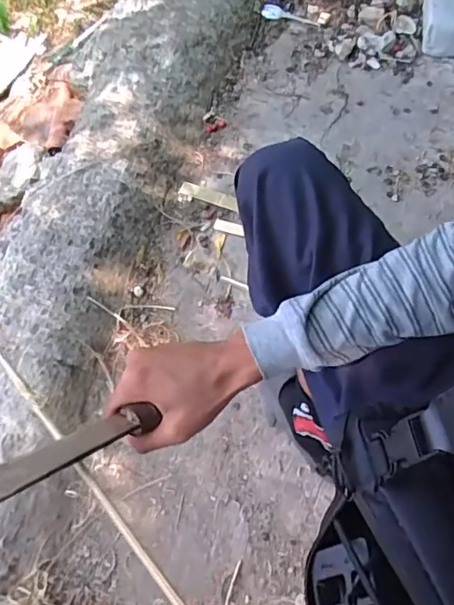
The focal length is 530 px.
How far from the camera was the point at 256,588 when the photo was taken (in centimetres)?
84.3

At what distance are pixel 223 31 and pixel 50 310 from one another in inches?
32.71

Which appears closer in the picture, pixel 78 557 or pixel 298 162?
pixel 298 162

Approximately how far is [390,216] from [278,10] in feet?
2.244

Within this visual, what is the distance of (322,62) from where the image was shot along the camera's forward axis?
1282 mm

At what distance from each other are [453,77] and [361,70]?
0.753 feet

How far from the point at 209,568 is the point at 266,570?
88 mm

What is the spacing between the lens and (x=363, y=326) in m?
0.472

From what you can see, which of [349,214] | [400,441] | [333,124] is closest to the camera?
[400,441]

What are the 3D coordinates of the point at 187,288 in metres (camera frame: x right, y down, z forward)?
(-0.076, -0.031, 1.067)

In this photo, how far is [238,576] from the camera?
85.4 cm

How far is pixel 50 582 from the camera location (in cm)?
85.6

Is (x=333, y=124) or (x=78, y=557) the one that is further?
(x=333, y=124)

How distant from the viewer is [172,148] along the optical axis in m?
1.151

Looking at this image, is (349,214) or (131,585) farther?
(131,585)

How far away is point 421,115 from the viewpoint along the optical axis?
3.929ft

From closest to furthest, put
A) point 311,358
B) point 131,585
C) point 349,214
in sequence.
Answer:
1. point 311,358
2. point 349,214
3. point 131,585

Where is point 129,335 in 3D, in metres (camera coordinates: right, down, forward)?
(-0.176, 0.057, 0.996)

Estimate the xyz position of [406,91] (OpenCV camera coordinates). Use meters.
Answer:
(0.439, -0.519, 1.228)

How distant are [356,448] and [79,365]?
63.9 cm

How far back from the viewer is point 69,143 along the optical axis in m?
1.133

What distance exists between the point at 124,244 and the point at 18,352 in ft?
0.910

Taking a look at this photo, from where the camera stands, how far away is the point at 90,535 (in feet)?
2.920
